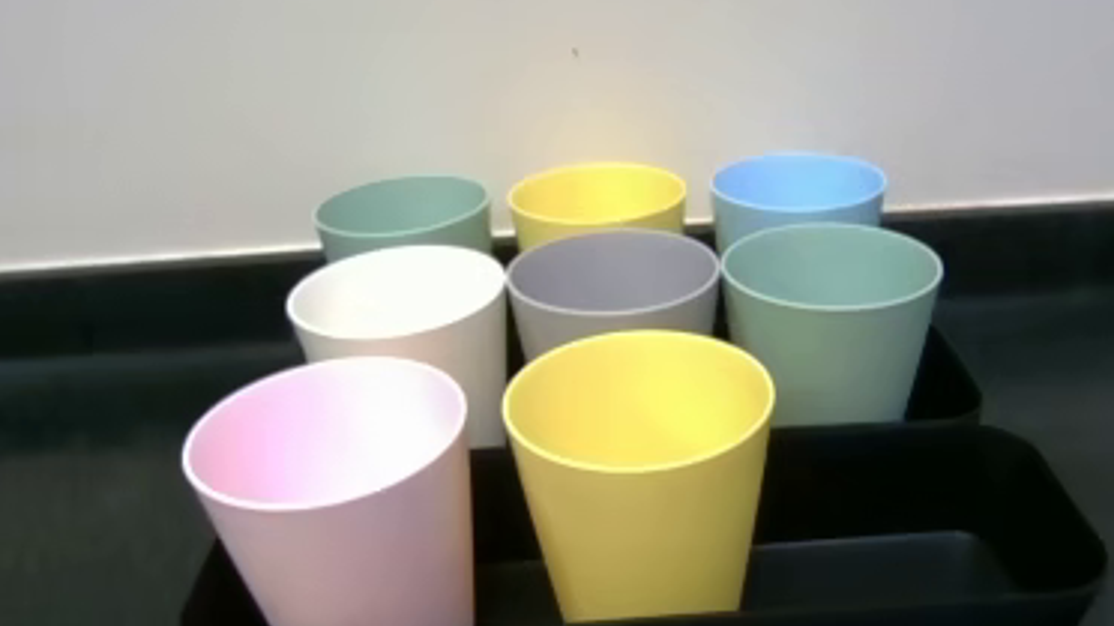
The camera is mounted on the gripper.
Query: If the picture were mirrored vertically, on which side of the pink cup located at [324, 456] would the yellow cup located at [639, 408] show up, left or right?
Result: Right
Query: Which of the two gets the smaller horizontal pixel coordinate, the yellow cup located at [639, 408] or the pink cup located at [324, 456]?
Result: The pink cup
